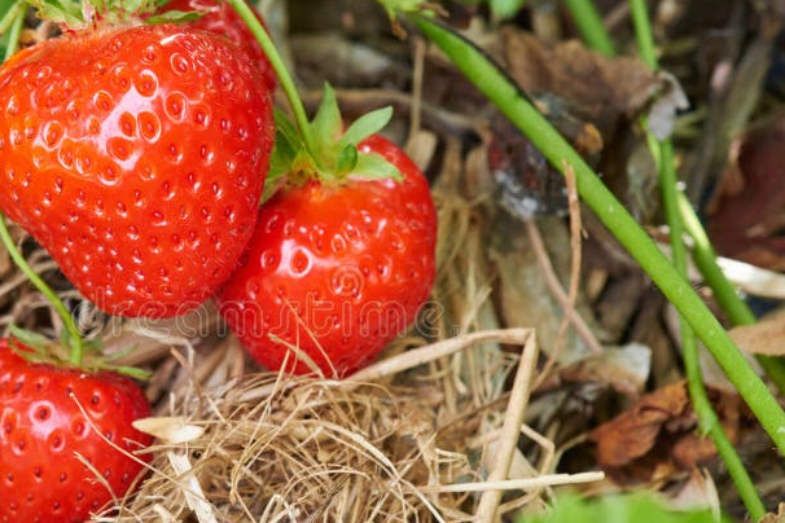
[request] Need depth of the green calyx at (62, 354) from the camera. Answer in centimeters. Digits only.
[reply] 20.9
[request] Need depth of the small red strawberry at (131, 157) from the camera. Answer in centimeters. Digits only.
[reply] 18.5
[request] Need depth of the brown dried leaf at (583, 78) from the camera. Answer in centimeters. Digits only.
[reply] 23.5
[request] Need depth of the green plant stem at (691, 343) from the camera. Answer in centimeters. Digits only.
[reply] 21.1
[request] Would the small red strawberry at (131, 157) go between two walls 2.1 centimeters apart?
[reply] Nope.
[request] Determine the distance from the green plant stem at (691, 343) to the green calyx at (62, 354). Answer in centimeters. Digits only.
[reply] 8.8
